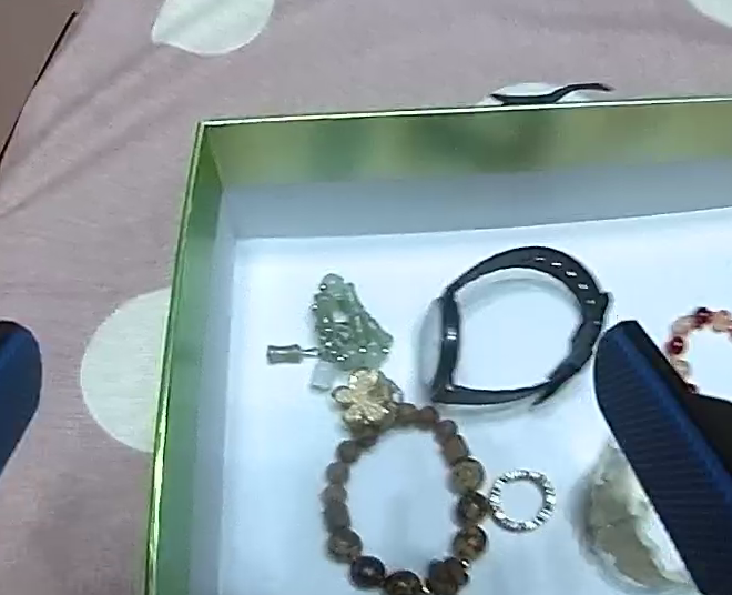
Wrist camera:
Operator: depth from camera for the surface at 512,182
Give it in centimeters. Reply in plain English.
Robot: Estimated at 24.9 cm.
Operator: What's nearer the camera in this picture, the surface at 109,127 or the green box at 538,122? Reply in plain English.
Robot: Looks like the green box at 538,122.
Operator: Along the viewing direction, how far away is the surface at 169,481? Give it in centimeters. Reply in plain English.
Robot: The surface at 169,481 sits about 16.7 cm away.
Operator: Need to know the nearer one: the surface at 583,344 or the surface at 488,11. Reply in plain English.
Robot: The surface at 583,344, by the look of it.
